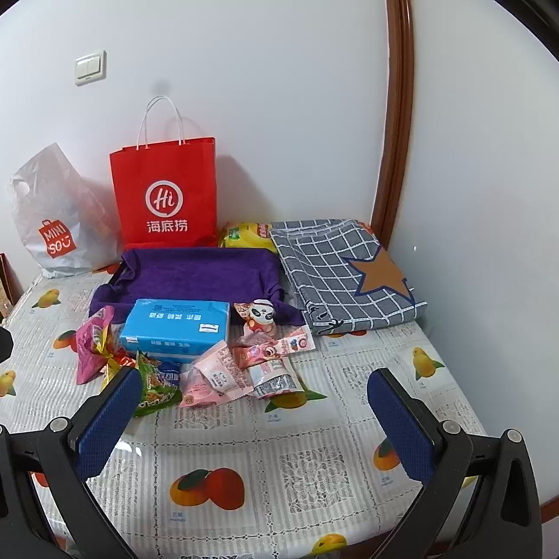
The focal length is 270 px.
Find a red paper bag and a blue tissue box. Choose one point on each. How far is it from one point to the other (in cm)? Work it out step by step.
Red paper bag: at (164, 183), depth ≈ 50.0 cm
Blue tissue box: at (174, 330), depth ≈ 35.3 cm
Gap across the image ≈ 29.2 cm
Depth gap = 50.0 - 35.3 = 14.7 cm
Straight-line distance = √(gap across the image² + depth gap²) = √(29.2² + 14.7²) = 32.7 cm
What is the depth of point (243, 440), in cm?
28.3
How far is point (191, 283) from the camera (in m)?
0.537
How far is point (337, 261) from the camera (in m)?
0.578
